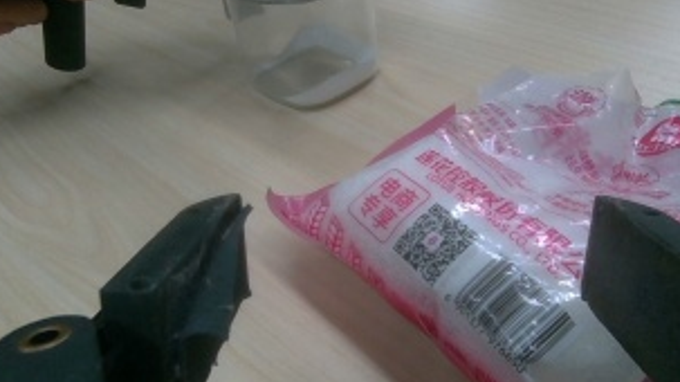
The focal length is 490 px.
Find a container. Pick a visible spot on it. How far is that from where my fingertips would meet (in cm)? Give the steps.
Where the fingertips would meet: at (408, 217), depth ≈ 11.2 cm
Container: at (304, 10), depth ≈ 25.2 cm
Ahead = object depth - fingertip depth = 25.2 - 11.2 = 14.0 cm
Right of the fingertips ≈ -4.3 cm
Down from the fingertips ≈ -9.9 cm
Distance = sqrt(ahead^2 + right^2 + down^2) = sqrt(14.0^2 + (-4.3)^2 + (-9.9)^2) = 17.7 cm
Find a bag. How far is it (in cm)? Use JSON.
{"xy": [521, 221], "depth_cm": 14.9}
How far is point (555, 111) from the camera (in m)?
0.209
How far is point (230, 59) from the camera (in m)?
0.348
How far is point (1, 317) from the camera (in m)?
0.198
